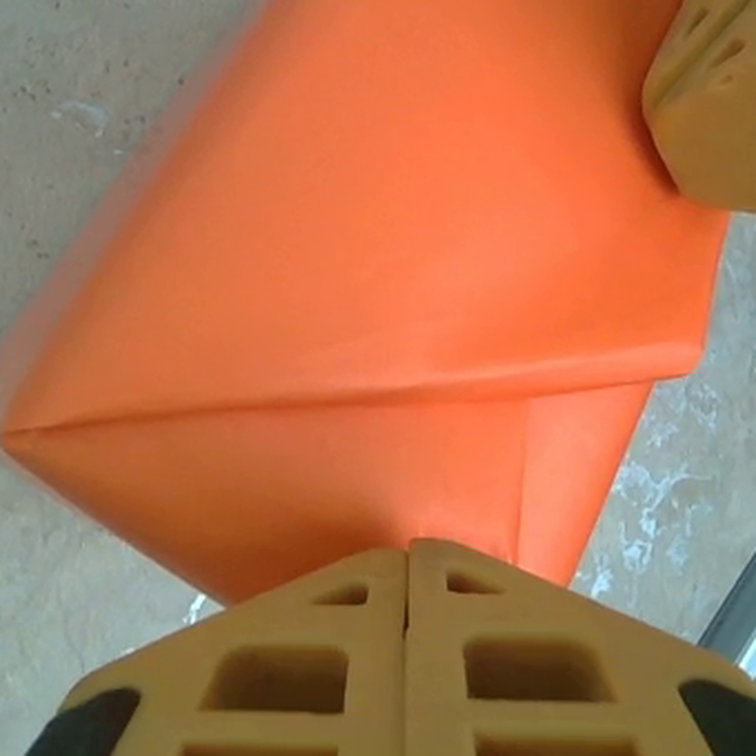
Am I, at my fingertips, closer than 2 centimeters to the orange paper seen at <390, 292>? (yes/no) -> no
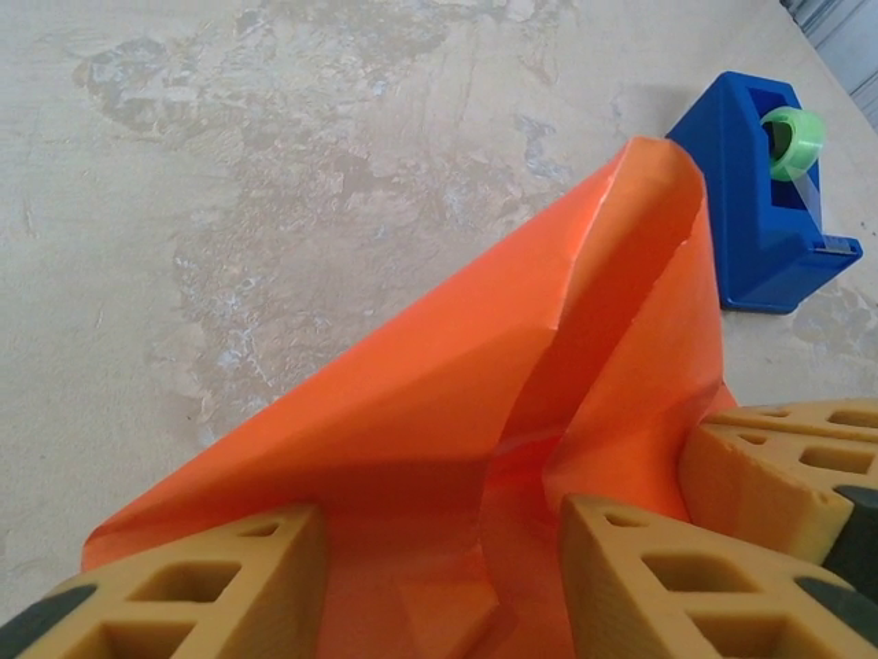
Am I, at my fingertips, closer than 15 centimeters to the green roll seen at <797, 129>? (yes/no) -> no
